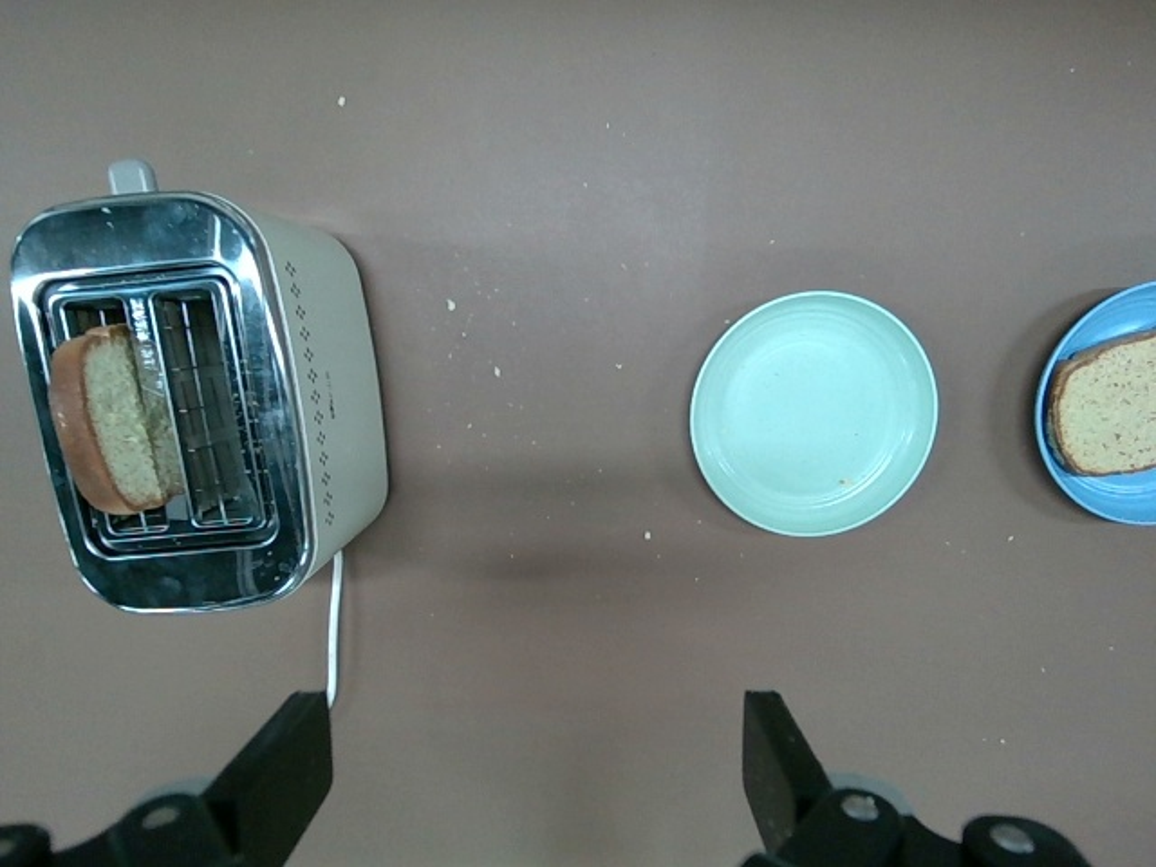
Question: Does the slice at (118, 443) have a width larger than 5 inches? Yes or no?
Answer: no

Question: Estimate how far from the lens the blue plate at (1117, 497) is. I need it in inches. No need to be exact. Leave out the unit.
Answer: 23

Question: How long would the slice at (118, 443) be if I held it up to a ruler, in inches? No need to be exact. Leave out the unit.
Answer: 4

